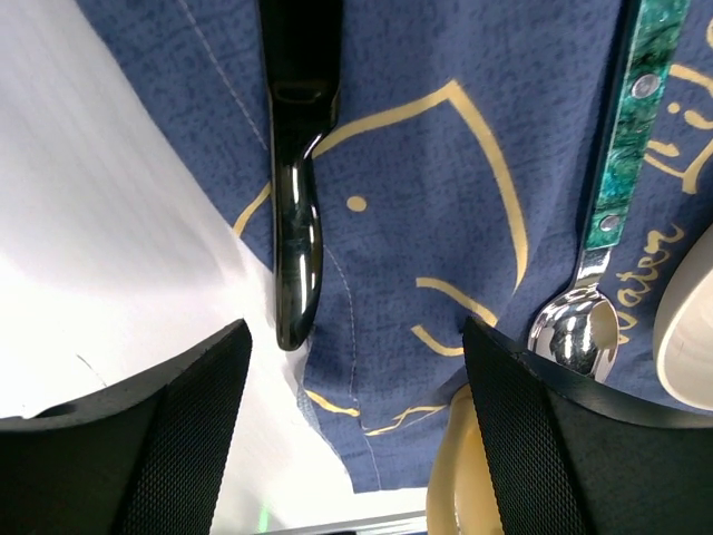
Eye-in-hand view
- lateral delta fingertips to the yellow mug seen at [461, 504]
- 4.2 centimetres right
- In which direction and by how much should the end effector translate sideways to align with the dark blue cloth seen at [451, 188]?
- 2.9 centimetres right
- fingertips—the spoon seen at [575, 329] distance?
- 10.4 centimetres
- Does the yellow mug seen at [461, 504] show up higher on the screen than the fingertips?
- no
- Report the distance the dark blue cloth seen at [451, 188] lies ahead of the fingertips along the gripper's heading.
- 1.9 centimetres
